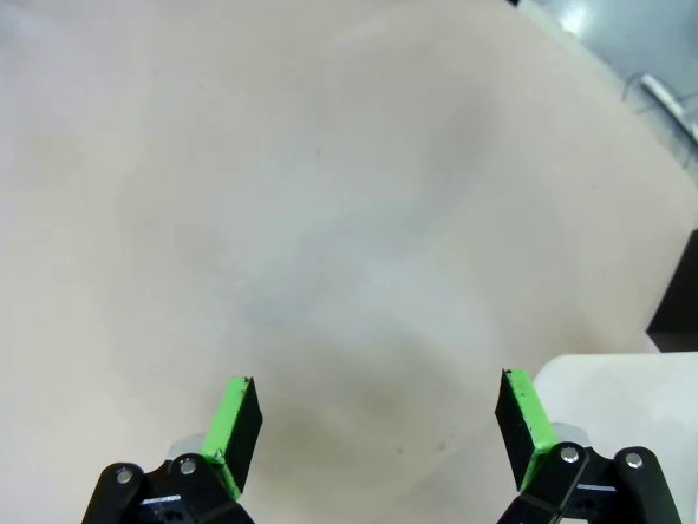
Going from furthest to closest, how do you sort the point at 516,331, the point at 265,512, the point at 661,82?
1. the point at 661,82
2. the point at 516,331
3. the point at 265,512

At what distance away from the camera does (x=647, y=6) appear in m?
1.366

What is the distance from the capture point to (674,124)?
4.262ft

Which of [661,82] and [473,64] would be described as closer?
[473,64]

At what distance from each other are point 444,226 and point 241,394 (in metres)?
0.172

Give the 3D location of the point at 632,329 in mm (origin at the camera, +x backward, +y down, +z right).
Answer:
(-267, 49, 209)

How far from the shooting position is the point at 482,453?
0.245m

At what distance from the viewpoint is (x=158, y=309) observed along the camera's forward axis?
0.775ft

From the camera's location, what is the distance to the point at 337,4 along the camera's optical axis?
0.893 feet

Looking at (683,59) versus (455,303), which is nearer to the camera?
(455,303)

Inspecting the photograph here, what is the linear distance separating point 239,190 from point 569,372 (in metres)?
0.224

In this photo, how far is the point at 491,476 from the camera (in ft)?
0.800

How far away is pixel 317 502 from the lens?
0.760 feet

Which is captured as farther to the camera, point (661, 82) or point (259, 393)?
point (661, 82)

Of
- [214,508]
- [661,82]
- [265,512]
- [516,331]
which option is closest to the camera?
[214,508]

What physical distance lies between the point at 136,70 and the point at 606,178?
34.7 centimetres

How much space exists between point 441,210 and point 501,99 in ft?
0.321

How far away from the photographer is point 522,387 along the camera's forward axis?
12.4 cm

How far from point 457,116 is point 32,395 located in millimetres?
341

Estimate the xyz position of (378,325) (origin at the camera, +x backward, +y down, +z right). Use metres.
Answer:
(-0.248, 0.037, 0.017)

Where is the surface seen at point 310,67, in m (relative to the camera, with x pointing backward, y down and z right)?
(-0.263, -0.128, -0.026)

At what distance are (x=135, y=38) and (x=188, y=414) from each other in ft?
0.853

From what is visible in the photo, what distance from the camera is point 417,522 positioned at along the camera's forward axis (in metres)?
0.236
